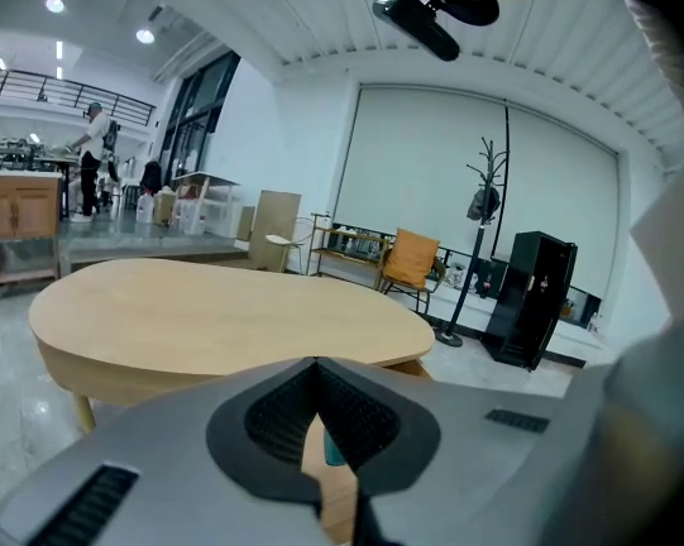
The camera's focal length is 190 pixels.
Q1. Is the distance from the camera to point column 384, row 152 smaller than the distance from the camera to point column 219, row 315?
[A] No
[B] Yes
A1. [A] No

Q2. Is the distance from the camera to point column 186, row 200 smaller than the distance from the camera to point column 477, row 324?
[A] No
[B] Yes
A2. [A] No

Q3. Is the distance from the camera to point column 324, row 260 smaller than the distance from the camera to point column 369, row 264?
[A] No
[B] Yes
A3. [A] No

